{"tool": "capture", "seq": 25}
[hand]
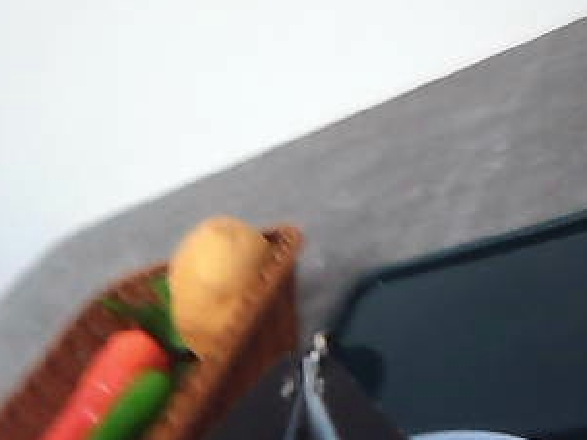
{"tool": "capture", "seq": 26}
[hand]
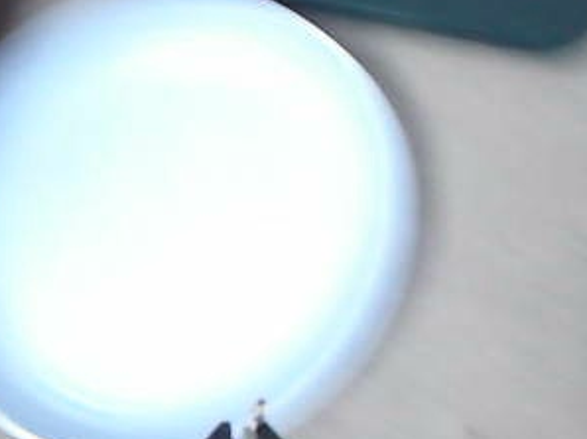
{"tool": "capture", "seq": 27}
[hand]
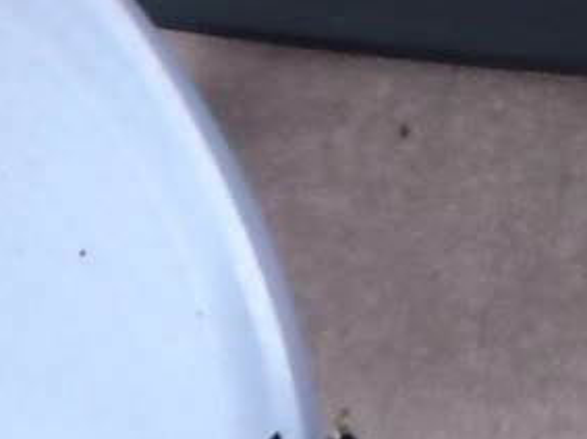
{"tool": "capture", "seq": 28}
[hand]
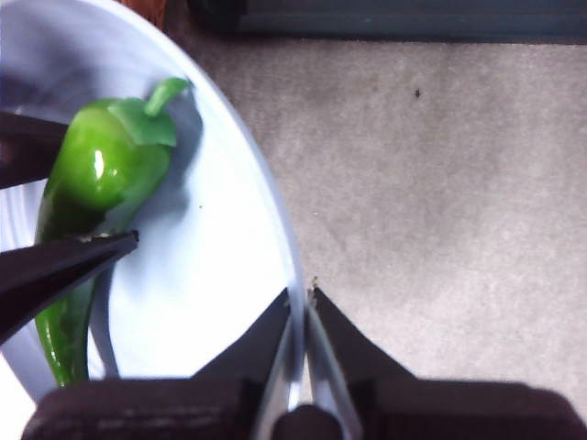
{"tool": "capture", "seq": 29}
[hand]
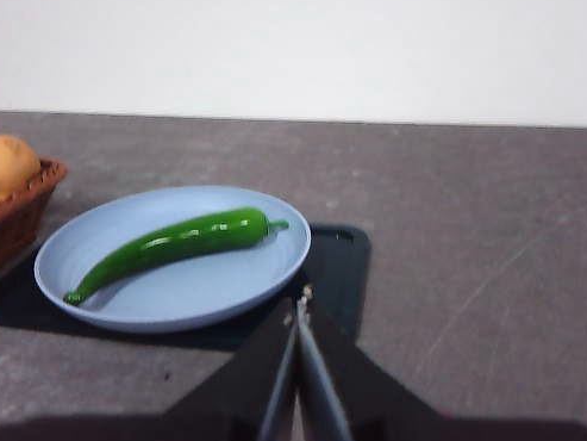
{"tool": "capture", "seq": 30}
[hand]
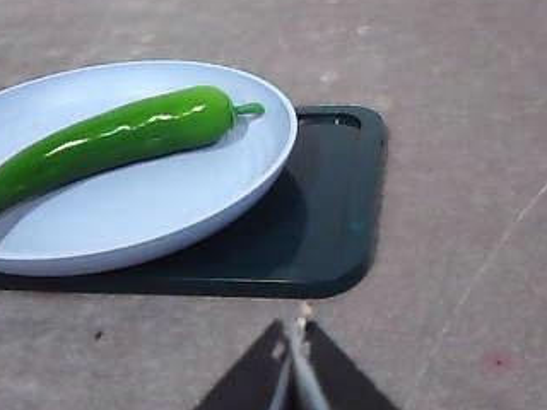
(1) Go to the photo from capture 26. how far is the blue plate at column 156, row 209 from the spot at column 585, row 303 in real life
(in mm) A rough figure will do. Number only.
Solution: 174
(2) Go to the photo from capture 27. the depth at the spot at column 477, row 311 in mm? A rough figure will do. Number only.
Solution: 308
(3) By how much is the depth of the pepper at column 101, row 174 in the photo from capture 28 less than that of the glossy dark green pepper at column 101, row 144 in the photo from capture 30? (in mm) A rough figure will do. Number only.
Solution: 255
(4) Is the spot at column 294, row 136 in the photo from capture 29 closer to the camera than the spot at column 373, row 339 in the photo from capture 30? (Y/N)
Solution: N
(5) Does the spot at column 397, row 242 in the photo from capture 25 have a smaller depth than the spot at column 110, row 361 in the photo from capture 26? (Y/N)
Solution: N
